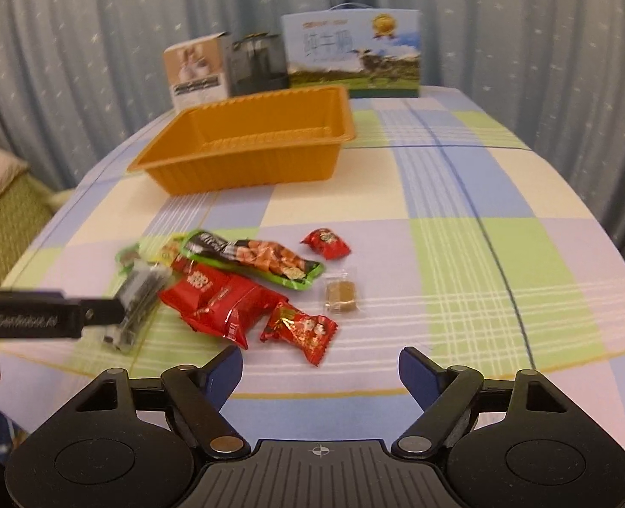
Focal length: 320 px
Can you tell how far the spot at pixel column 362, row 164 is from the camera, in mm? Looks like 397 mm.
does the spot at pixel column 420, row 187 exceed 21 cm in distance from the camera Yes.
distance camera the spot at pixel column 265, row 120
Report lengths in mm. It's about 485 mm away.
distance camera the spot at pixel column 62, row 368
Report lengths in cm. The spot at pixel column 62, row 368 sits about 20.9 cm away.
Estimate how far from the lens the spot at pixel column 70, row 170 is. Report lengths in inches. That's 39.8 in.
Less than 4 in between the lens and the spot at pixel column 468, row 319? No.
